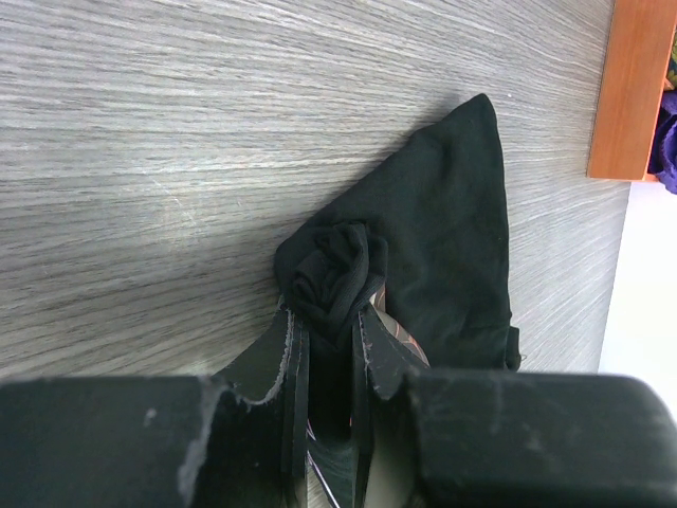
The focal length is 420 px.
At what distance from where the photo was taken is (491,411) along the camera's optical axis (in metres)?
0.032

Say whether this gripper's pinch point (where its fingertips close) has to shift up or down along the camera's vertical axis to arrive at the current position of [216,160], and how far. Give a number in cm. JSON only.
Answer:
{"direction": "up", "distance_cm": 4.8}

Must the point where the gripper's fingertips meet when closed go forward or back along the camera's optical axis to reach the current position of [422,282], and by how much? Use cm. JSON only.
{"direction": "forward", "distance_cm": 6.1}

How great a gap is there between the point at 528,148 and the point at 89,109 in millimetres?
282

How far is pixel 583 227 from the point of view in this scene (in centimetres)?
43.4

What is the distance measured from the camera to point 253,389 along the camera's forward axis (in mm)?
70

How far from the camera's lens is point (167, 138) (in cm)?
11.7

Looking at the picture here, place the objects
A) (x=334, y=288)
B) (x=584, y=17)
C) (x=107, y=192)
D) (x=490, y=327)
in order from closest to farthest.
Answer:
(x=107, y=192)
(x=334, y=288)
(x=490, y=327)
(x=584, y=17)

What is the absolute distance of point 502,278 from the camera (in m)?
0.258

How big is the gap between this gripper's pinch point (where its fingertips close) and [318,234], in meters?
0.028

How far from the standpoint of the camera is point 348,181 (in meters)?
0.173

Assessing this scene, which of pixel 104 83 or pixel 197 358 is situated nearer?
pixel 104 83

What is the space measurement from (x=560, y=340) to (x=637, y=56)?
0.283 metres

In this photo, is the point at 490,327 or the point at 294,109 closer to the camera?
the point at 294,109

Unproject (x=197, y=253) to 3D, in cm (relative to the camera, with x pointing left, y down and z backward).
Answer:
(4.5, -0.1, -13.0)

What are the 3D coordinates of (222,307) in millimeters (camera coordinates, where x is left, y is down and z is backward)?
(39, 17, -140)

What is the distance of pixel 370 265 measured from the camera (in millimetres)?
148

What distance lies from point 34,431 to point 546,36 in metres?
0.348

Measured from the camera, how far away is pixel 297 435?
0.259ft

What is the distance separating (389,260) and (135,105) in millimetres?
120

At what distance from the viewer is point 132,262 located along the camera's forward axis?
11.7cm

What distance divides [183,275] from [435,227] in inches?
5.15

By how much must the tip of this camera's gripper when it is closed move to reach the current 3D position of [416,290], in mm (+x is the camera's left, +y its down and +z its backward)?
(-42, -1, -58)

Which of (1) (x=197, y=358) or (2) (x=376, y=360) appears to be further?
(1) (x=197, y=358)

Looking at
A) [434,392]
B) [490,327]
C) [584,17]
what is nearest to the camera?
[434,392]

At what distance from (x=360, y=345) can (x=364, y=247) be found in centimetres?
5.6

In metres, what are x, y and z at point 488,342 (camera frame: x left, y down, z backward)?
(-0.093, 0.054, -0.259)
